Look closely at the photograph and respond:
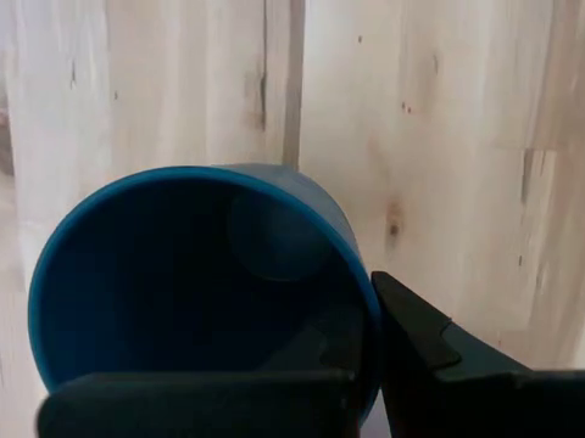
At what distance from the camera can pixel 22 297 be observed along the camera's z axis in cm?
20.8

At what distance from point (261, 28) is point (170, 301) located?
0.127 meters

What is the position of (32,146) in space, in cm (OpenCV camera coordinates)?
(-11.9, -3.3, 19.4)

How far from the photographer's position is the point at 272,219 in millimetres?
178

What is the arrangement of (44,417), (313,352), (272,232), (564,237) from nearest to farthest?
(44,417)
(313,352)
(272,232)
(564,237)

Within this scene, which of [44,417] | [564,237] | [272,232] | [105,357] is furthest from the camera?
[564,237]

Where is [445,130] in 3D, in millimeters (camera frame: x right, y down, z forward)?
(77, -44, 191)

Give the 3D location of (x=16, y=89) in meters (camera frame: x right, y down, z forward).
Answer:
(-0.123, -0.058, 0.190)

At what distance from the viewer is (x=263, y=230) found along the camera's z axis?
180 mm

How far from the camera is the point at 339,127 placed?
0.191 meters

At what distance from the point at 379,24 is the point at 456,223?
105mm

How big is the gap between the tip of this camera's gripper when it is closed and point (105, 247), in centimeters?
7.2

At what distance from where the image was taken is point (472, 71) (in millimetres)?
186

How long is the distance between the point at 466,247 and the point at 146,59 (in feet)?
0.596

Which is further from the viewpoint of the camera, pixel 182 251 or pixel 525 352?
pixel 525 352

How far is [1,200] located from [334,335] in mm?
197

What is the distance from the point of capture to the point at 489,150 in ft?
0.631

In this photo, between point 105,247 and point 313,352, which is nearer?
point 313,352

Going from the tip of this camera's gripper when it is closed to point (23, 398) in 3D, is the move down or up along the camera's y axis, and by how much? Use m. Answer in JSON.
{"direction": "down", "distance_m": 0.073}

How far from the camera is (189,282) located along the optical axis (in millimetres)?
152

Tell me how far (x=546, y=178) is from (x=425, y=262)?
0.254ft

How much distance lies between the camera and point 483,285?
20.5 centimetres

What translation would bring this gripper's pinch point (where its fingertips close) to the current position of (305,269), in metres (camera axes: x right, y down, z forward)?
(-0.015, 0.003, 0.073)

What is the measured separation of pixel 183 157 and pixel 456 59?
5.52 inches

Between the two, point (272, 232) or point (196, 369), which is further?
point (272, 232)

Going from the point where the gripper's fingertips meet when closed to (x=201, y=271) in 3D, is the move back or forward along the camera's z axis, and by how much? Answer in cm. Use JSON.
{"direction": "forward", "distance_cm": 5.3}

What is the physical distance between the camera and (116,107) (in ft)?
0.626
